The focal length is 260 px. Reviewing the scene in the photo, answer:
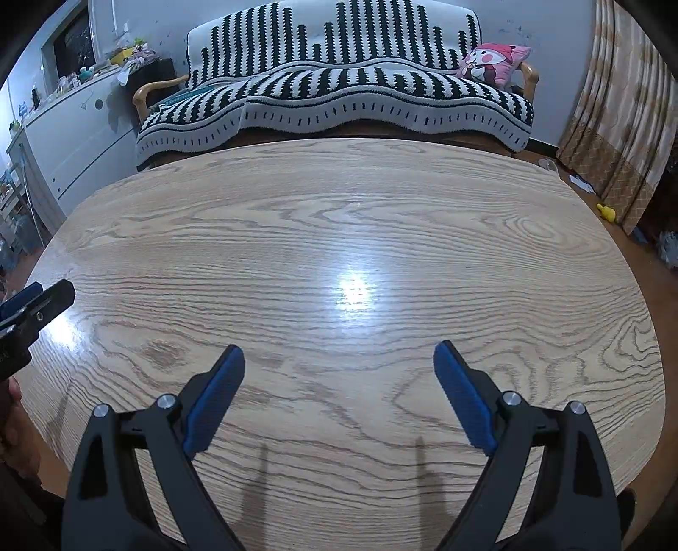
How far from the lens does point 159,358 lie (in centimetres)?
17.0

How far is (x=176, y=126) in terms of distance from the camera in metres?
0.72

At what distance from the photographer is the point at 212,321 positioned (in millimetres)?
192

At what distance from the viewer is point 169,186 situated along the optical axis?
345mm

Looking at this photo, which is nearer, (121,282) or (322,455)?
(322,455)

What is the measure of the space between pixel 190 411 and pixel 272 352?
4.38 inches

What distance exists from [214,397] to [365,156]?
34.9 cm

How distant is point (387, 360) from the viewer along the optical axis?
0.552 feet

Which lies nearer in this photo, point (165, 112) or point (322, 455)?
point (322, 455)

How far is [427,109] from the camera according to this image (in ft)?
2.24

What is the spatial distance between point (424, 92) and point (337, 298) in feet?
2.68

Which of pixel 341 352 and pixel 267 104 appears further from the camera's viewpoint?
pixel 267 104

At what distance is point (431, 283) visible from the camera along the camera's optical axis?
0.671 ft

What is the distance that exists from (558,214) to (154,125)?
1.25 meters

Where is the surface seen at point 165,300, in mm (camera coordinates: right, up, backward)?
(-167, -22, -206)

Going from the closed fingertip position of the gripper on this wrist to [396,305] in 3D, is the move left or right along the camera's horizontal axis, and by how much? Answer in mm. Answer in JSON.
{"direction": "right", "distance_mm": 41}

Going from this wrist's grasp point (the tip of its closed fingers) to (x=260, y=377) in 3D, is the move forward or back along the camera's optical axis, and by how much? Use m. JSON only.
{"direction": "forward", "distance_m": 0.035}

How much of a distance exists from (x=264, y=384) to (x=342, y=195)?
213mm

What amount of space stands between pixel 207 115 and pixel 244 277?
2.813 feet

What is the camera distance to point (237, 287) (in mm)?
211

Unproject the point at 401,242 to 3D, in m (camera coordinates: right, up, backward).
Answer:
(0.056, 0.033, -0.235)

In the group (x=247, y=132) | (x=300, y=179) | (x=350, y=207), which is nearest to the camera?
(x=350, y=207)

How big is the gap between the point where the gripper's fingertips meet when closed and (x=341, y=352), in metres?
0.05

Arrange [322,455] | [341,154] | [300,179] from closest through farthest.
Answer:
[322,455] < [300,179] < [341,154]

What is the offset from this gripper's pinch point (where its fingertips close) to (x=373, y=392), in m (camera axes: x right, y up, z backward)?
(0.020, -0.037, -0.026)

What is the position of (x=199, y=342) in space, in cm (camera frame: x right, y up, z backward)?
(-11.1, -5.1, -18.0)

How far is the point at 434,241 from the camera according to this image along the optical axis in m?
0.23
